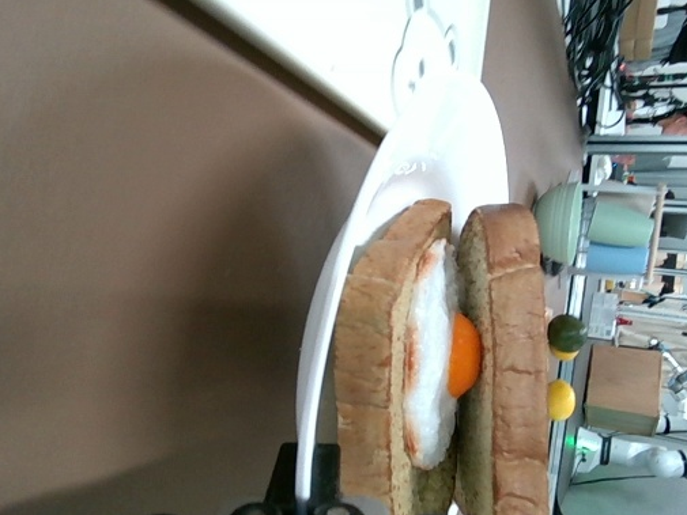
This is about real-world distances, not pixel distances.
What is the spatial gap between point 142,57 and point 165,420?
11.5 cm

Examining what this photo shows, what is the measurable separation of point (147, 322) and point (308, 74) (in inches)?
4.86

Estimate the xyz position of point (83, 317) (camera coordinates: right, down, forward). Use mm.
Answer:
(-72, 17, 145)

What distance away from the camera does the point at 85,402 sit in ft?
0.484

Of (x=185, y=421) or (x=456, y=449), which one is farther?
(x=456, y=449)

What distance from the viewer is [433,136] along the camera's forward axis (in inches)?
8.34

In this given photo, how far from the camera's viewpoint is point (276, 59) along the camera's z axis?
0.683 ft

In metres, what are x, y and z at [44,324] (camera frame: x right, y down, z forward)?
(-0.078, 0.017, 0.136)

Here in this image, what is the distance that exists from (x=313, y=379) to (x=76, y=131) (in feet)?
0.297

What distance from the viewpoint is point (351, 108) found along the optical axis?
259mm

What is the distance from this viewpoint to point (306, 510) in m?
0.125

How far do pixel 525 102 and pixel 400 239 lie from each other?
531 mm

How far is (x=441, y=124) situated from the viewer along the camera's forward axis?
211mm

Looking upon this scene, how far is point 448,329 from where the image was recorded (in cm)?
19.4

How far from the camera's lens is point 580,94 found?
1.099 metres

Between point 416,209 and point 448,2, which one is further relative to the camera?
point 448,2
